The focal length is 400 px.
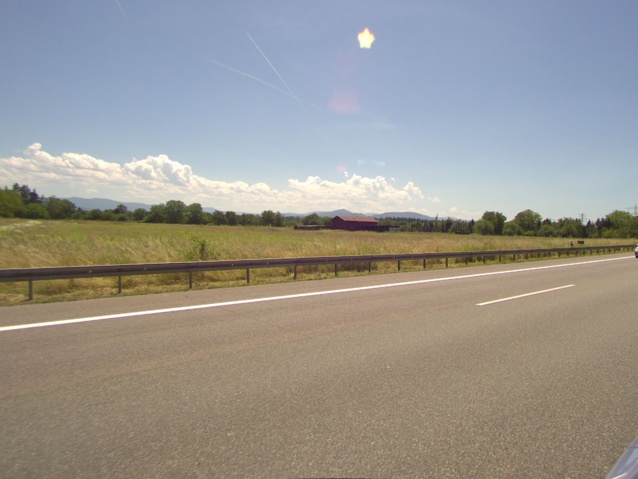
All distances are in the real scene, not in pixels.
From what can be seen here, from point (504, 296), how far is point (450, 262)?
581 inches

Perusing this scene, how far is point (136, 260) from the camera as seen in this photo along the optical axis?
13.9 meters

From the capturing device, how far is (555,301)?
29.6 ft

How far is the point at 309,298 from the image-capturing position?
9.73 meters

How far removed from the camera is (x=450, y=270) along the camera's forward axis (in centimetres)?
1731

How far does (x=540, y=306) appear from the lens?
27.2 ft

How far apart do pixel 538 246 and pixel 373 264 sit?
19.6 meters

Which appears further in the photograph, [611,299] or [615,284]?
[615,284]

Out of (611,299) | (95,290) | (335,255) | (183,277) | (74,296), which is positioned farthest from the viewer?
(335,255)

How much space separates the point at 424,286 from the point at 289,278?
491 centimetres

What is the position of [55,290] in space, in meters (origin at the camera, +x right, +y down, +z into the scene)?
(-7.63, 1.42, 11.85)

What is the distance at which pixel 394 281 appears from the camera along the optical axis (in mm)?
13072

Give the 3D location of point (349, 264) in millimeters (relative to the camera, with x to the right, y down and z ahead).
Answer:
(1465, 1126, 19009)

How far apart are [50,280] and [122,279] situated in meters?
1.86

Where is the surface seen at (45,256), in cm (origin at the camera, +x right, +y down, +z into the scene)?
(-899, 53, 1346)

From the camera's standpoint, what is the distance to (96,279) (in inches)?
504

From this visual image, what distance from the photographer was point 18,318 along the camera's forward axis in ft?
25.0

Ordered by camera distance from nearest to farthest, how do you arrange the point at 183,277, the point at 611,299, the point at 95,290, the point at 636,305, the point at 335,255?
the point at 636,305
the point at 611,299
the point at 95,290
the point at 183,277
the point at 335,255

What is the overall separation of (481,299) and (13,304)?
10699 millimetres

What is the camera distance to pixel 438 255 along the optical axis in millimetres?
19987

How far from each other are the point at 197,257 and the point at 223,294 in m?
4.81

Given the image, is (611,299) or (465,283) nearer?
(611,299)

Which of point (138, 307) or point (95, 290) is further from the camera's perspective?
point (95, 290)
